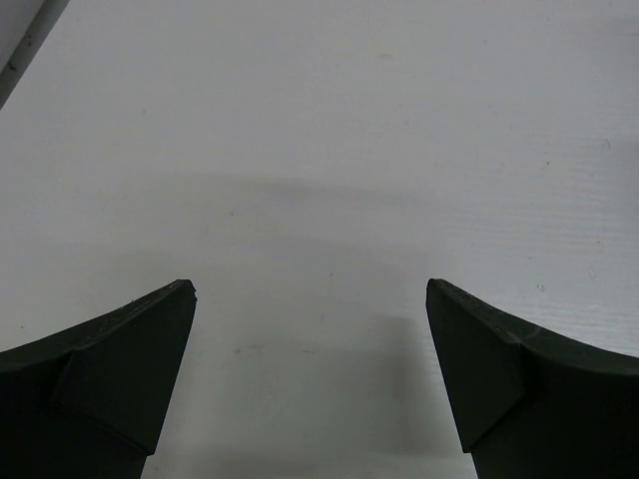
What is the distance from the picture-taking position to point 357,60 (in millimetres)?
243

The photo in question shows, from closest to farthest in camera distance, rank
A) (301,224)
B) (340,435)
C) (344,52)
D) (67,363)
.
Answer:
(67,363), (340,435), (301,224), (344,52)

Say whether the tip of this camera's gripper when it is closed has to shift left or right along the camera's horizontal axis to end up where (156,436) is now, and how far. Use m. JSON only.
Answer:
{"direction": "left", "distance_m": 0.045}

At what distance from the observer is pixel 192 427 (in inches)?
6.42

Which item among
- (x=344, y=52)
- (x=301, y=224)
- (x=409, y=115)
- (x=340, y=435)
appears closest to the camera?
(x=340, y=435)

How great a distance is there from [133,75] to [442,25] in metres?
0.205

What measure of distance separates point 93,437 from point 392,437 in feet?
0.360

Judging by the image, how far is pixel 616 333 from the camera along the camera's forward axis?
16.2 centimetres

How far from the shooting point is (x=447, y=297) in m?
0.124

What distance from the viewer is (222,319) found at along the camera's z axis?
0.596 ft

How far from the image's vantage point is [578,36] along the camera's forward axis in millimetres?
233

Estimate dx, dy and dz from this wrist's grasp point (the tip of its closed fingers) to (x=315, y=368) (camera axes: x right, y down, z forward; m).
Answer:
(0.003, 0.037, 0.019)

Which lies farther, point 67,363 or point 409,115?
point 409,115

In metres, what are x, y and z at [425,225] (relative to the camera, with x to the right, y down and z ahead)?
(0.051, -0.010, 0.191)

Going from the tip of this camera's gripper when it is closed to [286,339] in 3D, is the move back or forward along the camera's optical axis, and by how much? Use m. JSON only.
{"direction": "forward", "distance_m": 0.025}

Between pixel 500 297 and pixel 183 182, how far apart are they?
0.568ft

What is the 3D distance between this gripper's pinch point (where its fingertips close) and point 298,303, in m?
0.034

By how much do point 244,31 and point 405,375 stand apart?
0.794 feet

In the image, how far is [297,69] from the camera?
0.245 m

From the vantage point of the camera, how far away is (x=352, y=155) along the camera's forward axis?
0.699 feet

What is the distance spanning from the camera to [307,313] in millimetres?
179

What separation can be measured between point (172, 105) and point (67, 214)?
8.9cm

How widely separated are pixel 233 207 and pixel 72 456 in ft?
0.467

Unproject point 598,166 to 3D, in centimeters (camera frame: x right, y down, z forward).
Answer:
(13.9, -4.0, 19.5)

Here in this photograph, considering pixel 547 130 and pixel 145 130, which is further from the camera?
pixel 145 130

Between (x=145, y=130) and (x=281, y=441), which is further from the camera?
(x=145, y=130)

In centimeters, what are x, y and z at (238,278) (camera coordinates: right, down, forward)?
(-4.1, 1.6, 18.9)
